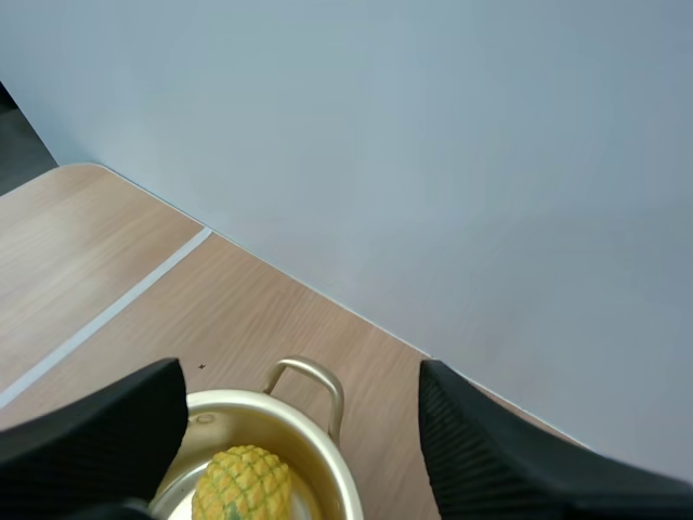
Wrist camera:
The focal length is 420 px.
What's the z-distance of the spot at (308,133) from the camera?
Roughly 26.4 cm from the viewpoint.

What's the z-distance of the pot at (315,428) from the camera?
Roughly 24.9 cm from the viewpoint.

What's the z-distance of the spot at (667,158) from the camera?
Roughly 15.9 cm from the viewpoint.

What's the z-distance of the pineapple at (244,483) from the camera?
Roughly 22.9 cm from the viewpoint.

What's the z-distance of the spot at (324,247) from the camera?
Roughly 34.3 cm from the viewpoint.

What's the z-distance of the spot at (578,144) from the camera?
Roughly 17.4 cm from the viewpoint.

